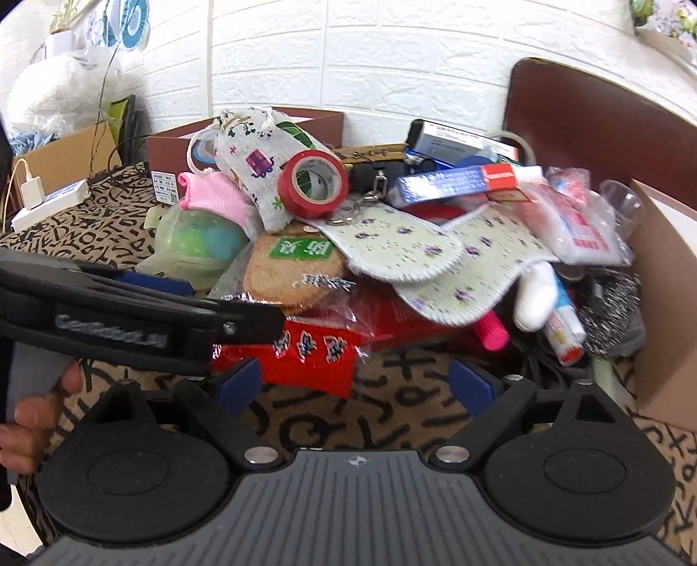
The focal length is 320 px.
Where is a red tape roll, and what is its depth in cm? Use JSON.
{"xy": [325, 189], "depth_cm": 22.7}
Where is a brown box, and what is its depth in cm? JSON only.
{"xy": [168, 146], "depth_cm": 37.0}
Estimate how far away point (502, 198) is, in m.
0.240
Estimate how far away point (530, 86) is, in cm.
34.4
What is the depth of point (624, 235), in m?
0.268
